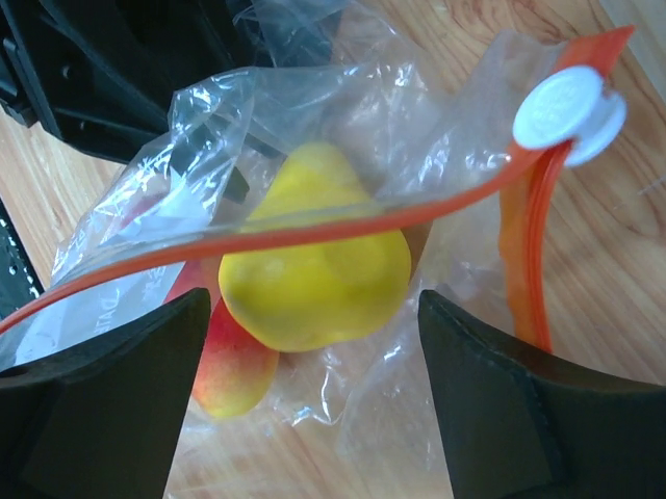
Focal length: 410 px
Q1. In a horizontally flipped, selfie-style version of this photo, is the white slider at [569, 106] on the right or left? Return JSON.
A1. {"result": "left"}

Q2. Answer true or false: the yellow fruit at [308, 296] is to the right of the white slider at [569, 106]. Return JSON.
A2. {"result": "false"}

Q3. If a lamp at the camera lit two equally pale objects, which would get less light, the yellow fruit at [308, 296] or the white slider at [569, 106]? Return JSON.
A3. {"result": "the yellow fruit"}

